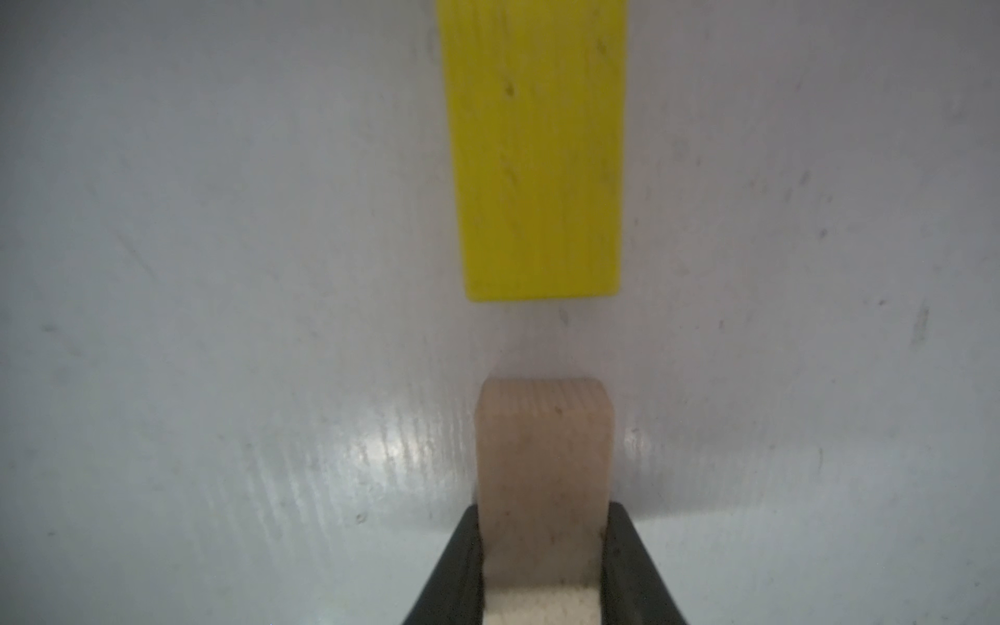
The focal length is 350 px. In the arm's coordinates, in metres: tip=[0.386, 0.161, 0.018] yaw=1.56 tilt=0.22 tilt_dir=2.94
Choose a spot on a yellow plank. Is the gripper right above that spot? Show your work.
Yellow plank: pixel (541, 151)
Going straight down, the gripper lands at: (530, 522)
Gap right in the image ≈ -0.001 m
Gap up in the image ≈ 0.084 m
Image right, in the arm's axes = (cos(yaw), sin(yaw)) = (cos(1.56), sin(1.56)) = (0.011, 1.000)
Image up, in the arm's axes = (-sin(yaw), cos(yaw)) = (-1.000, 0.011)
Move = gap right * image right + gap up * image up = -0.001 * (0.011, 1.000) + 0.084 * (-1.000, 0.011) = (-0.084, 0.000) m
New position = tip + move = (0.386, 0.161) + (-0.084, 0.000) = (0.302, 0.161) m
Length of the move = sqrt((-0.084)^2 + 0.000^2) = 0.084 m
Lined up (within 0.02 m)? 0.084 >= 0.02, so no
